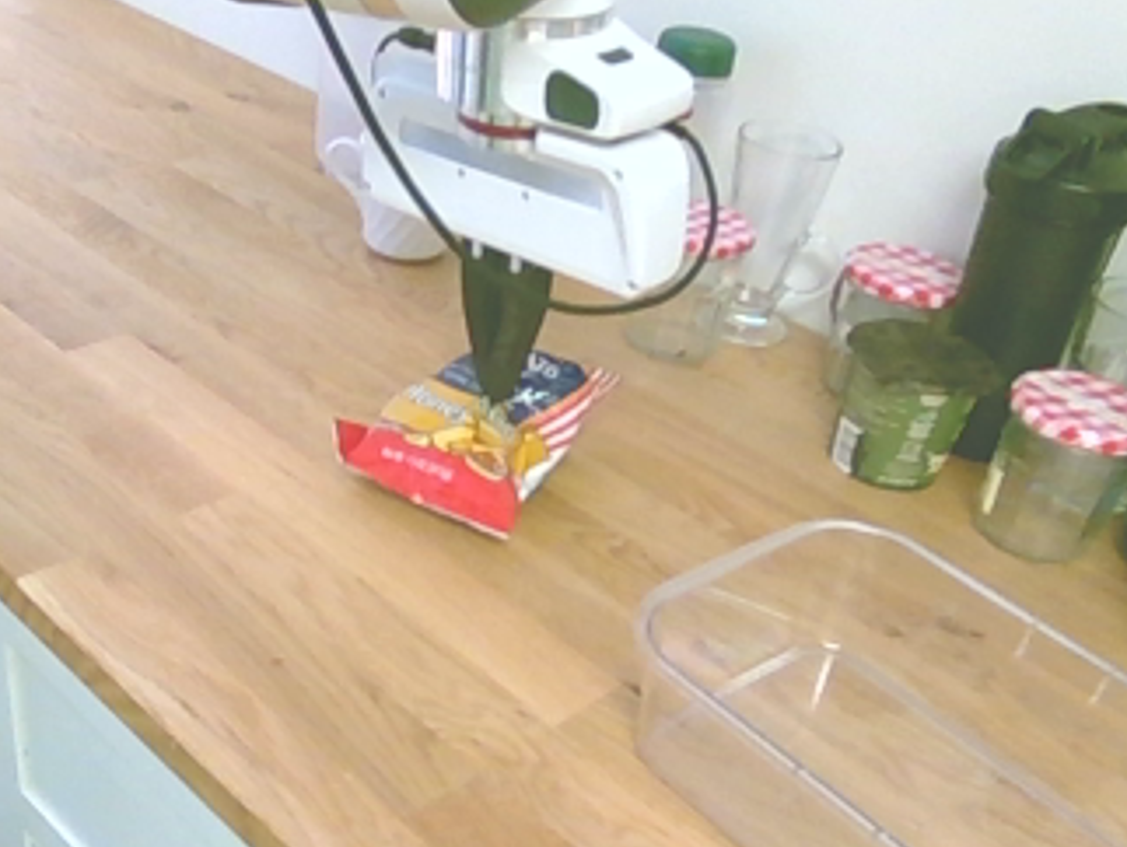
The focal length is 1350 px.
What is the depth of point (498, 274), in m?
0.74
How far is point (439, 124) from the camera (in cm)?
72.1
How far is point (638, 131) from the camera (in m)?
0.64
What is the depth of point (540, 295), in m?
0.75
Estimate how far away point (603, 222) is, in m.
0.67
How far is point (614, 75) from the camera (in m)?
0.63
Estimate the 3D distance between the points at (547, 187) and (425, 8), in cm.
14.2
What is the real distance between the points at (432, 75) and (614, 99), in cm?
13.6
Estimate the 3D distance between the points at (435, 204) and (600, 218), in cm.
11.4
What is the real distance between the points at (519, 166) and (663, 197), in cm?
8.2
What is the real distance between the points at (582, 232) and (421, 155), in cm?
11.4
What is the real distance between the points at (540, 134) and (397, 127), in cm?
11.4
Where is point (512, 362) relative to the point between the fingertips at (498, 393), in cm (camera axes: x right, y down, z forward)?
0.6, -1.4, -2.9
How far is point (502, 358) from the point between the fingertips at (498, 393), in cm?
3.3
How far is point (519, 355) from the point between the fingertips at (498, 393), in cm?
3.5
